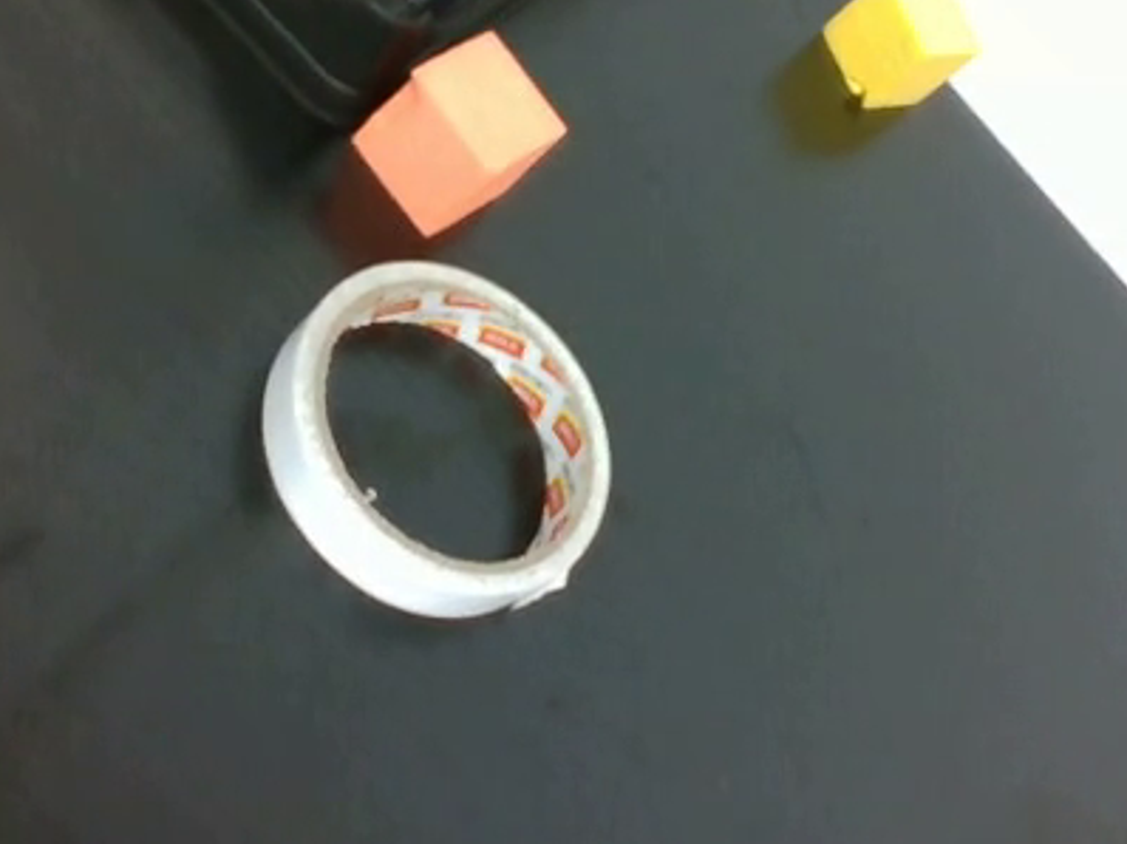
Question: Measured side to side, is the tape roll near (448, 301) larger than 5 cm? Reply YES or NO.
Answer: YES

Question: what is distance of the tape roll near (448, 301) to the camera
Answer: 484 mm

